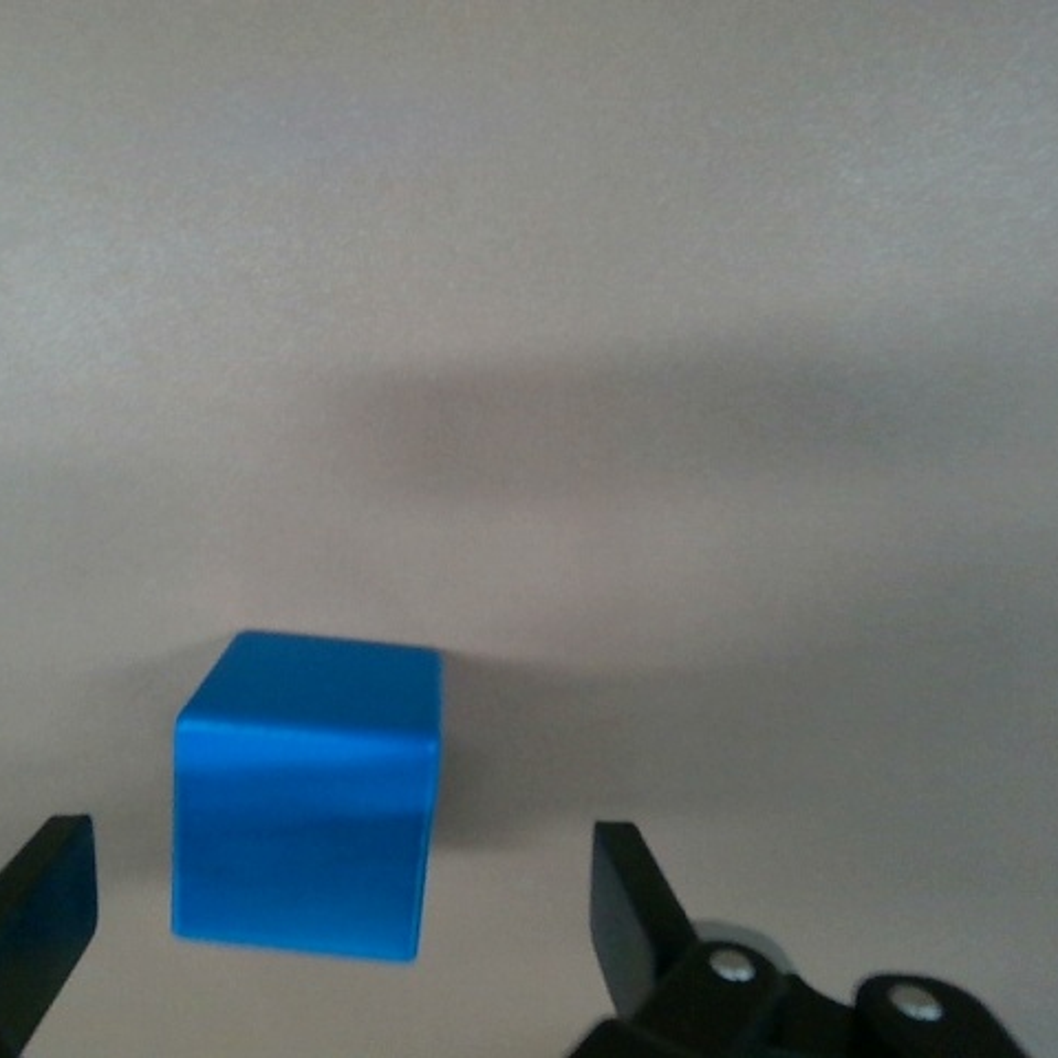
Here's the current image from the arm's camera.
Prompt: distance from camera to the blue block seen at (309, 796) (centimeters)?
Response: I'd say 15.7 cm.

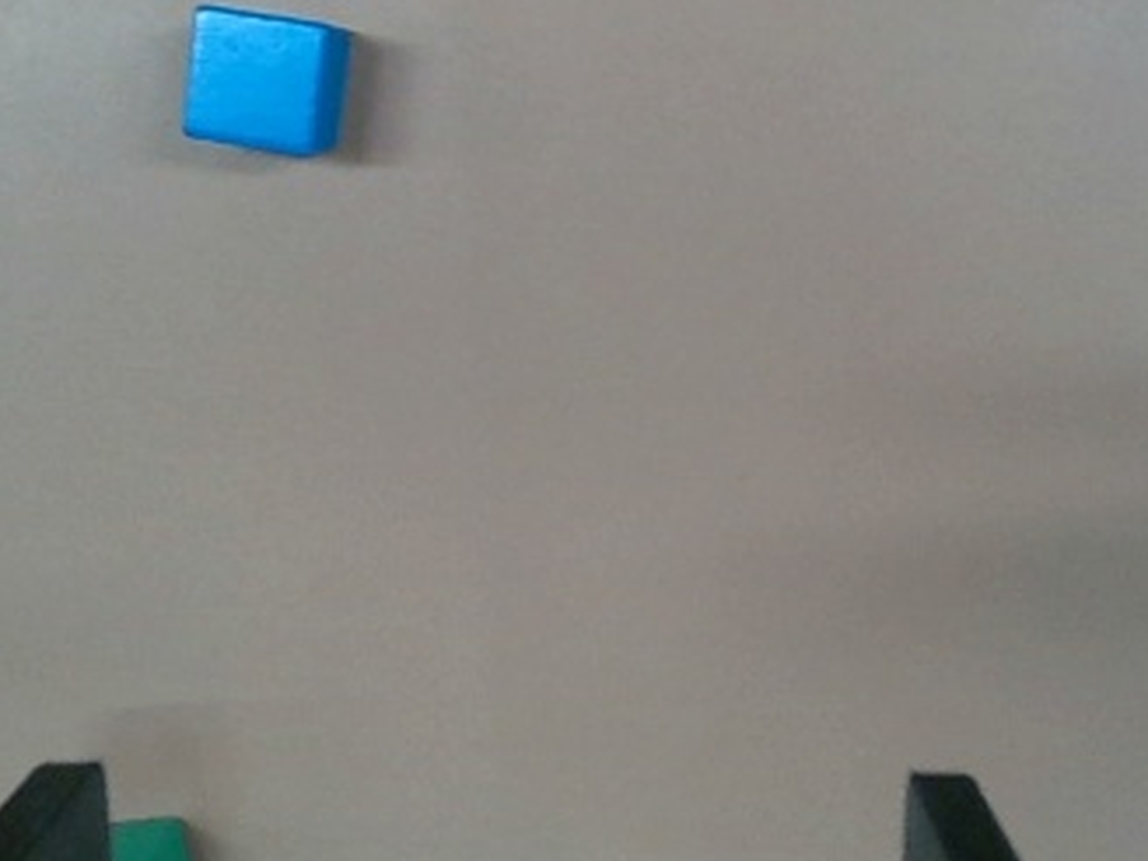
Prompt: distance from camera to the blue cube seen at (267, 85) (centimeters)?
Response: I'd say 50.2 cm.

